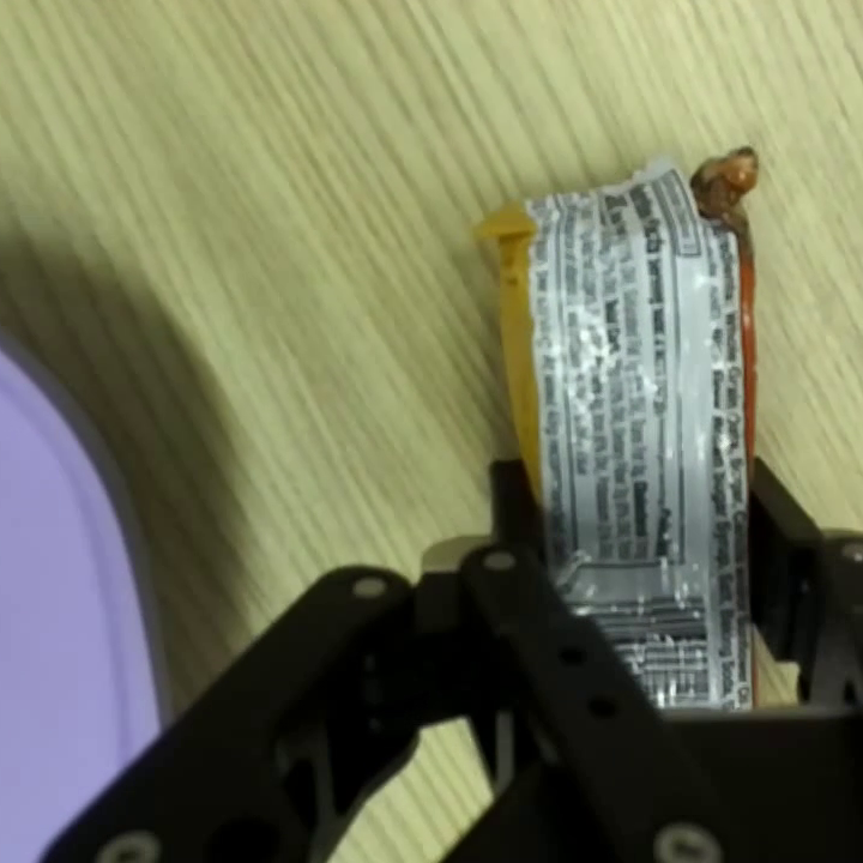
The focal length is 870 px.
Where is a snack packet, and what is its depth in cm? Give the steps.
Location: (629, 253)
Opposite edges: (516, 426), (753, 428)
Apparent span = √((753 − 516)² + (428 − 426)²) = 237 px
True span ≈ 3.8 cm
Depth = focal length × true span / apparent span = 870 × 3.8 / 237 = 13.9 cm
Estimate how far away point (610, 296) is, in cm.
13.8
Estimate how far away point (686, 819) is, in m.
0.071
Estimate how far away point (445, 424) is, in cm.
17.6
